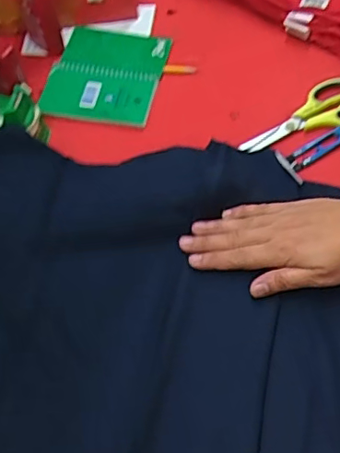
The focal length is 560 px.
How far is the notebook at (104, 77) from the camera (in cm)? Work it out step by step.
Opposite edges: (51, 69), (158, 85)
Physical size ~ 13.6 cm
Size in the image = sqrt((158 - 51)**2 + (85 - 69)**2) = 108 px
Distance = focal length * physical size / size in the image = 560 * 13.6 / 108 = 70.5 cm
